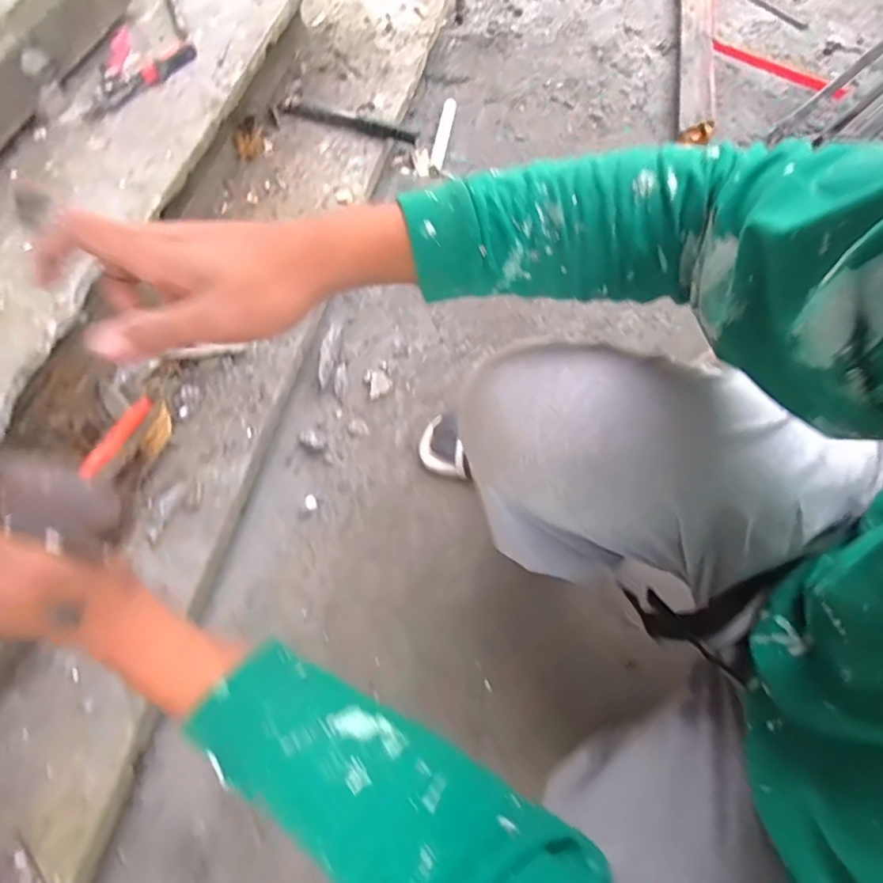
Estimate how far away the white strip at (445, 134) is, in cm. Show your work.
Edges: (452, 98), (434, 168)
Actual span ≈ 16.4 cm
Span in the image = sqrt((452 - 434)^2 + (168 - 98)^2) = 72 px
Focal length ≈ 540 px
Distance from the camera = focal length * actual span / span in the image = 540 * 16.4 / 72 = 123.0 cm
